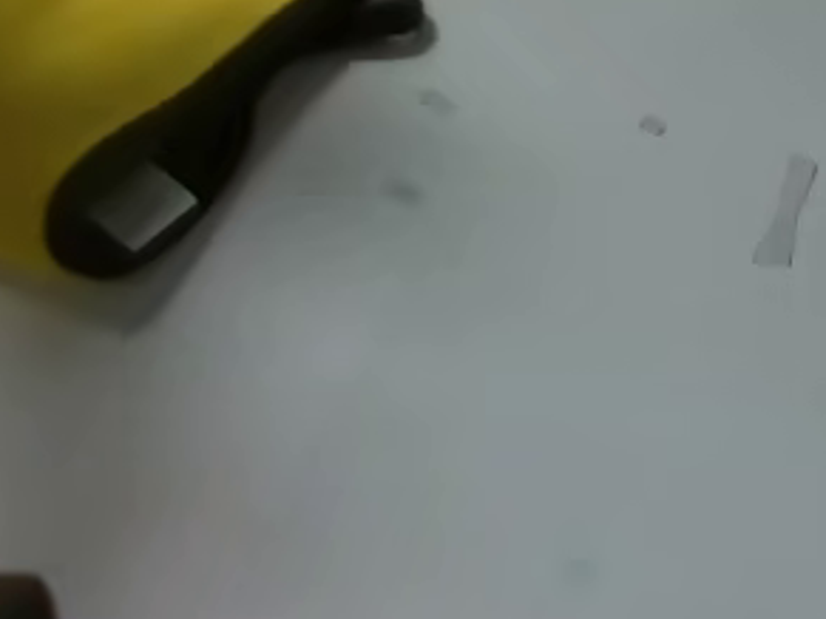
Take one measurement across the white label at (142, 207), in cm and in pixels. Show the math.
Actual span: about 2.2 cm
Edge pixels: (110, 234), (174, 181)
Span in pixels = sqrt((174 - 110)^2 + (234 - 181)^2) = 83 px
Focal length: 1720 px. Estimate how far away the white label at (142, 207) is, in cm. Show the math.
Depth = focal length * actual span / span in pixels = 1720 * 2.2 / 83 = 45.6 cm
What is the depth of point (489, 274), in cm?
46.3
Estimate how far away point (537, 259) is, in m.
0.47
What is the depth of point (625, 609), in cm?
39.7
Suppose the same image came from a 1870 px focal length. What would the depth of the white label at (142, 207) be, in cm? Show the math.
Depth = focal length * actual span / span in pixels = 1870 * 2.2 / 83 = 49.6 cm
